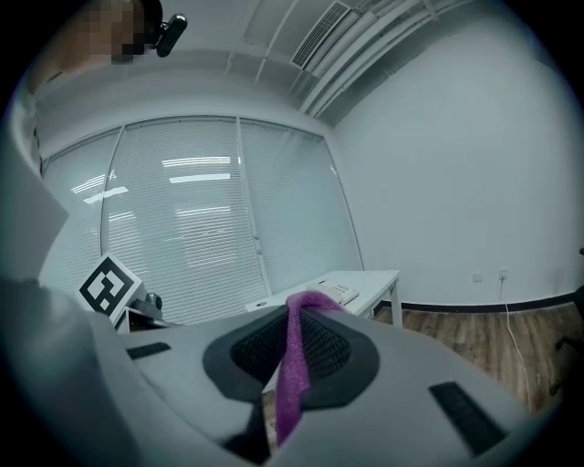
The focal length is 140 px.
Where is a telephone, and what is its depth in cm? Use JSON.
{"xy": [341, 294], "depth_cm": 56.1}
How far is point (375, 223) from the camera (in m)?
1.349
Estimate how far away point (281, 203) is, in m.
1.120
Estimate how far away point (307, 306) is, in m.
0.104
